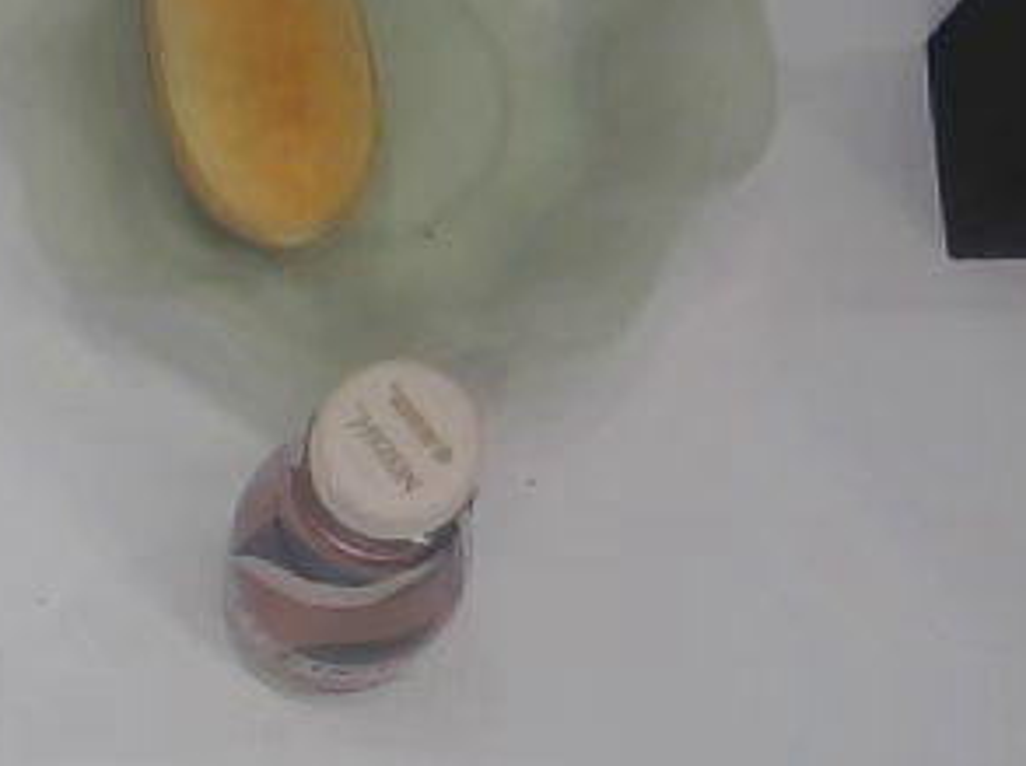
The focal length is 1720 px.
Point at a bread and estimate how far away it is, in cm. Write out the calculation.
Pixel: (264, 71)
Opposite edges: (152, 50), (362, 12)
Size in pixels = sqrt((362 - 152)^2 + (50 - 12)^2) = 213 px
True size: about 5.6 cm
Depth = focal length * true size / size in pixels = 1720 * 5.6 / 213 = 45.2 cm
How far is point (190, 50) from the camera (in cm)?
44.6
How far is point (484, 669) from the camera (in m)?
0.475
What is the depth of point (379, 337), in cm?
47.7
